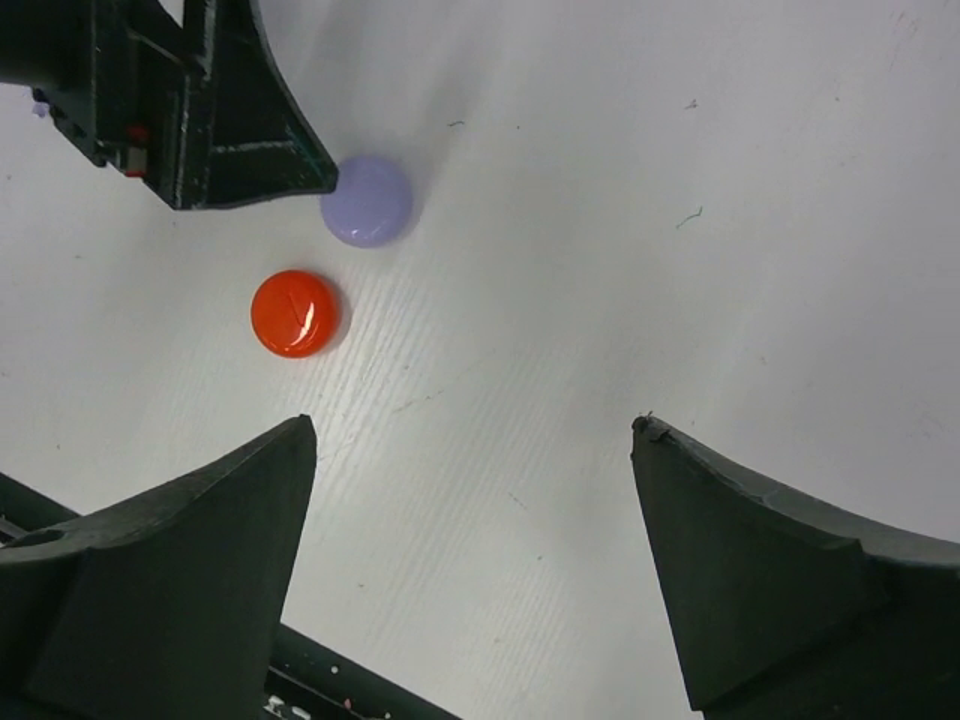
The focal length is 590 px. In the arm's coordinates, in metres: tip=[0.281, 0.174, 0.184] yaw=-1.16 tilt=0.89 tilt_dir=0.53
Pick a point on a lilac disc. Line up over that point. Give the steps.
Lilac disc: pixel (368, 210)
Spot straight below the gripper: (519, 391)
Offset right in the picture ≈ -0.081 m
Offset up in the picture ≈ 0.097 m
Picture right, in the arm's axes = (cos(yaw), sin(yaw)) = (cos(-1.16), sin(-1.16)) = (0.399, -0.917)
Picture up, in the arm's axes = (-sin(yaw), cos(yaw)) = (0.917, 0.399)
Move = offset right × picture right + offset up × picture up = -0.081 × (0.399, -0.917) + 0.097 × (0.917, 0.399) = (0.057, 0.113) m
Goal = tip + move = (0.281, 0.174) + (0.057, 0.113) = (0.338, 0.287) m
Distance to move = √(0.057² + 0.113²) = 0.127 m
Lined up to begin with (within 0.02 m)? 0.127 ≥ 0.02, so no
